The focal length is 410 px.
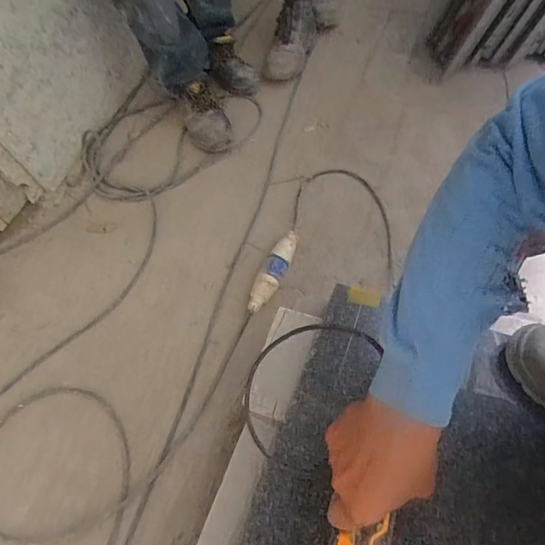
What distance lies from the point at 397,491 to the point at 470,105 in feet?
4.327

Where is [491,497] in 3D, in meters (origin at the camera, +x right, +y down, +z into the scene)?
(0.261, 0.268, 0.483)

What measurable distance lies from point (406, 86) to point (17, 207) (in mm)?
1141

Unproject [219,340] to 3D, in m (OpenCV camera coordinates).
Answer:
(-0.108, 0.138, 0.823)

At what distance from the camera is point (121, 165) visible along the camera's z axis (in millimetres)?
1101

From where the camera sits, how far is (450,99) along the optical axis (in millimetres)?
1262

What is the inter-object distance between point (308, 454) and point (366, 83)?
3.570ft

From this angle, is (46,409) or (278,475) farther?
(46,409)

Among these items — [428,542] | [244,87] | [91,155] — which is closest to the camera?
[428,542]

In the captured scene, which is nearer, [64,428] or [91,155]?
[64,428]

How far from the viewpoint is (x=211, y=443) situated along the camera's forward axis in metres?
0.712

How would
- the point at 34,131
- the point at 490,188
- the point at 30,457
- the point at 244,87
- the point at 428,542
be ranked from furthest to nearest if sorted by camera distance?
1. the point at 244,87
2. the point at 34,131
3. the point at 30,457
4. the point at 428,542
5. the point at 490,188

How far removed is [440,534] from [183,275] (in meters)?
0.651

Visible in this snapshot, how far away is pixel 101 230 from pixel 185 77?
0.473 m

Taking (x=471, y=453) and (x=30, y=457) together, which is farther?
(x=30, y=457)

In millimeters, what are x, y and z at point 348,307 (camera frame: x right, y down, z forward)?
(118, 55, 626)

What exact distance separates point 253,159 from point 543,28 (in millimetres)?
904

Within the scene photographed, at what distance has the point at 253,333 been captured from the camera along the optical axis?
82.2cm

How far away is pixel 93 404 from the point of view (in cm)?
76.6

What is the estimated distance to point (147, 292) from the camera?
88.6 cm

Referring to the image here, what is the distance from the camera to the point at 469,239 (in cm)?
29.5

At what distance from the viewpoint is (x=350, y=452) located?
13.71 inches

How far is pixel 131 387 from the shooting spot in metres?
0.782
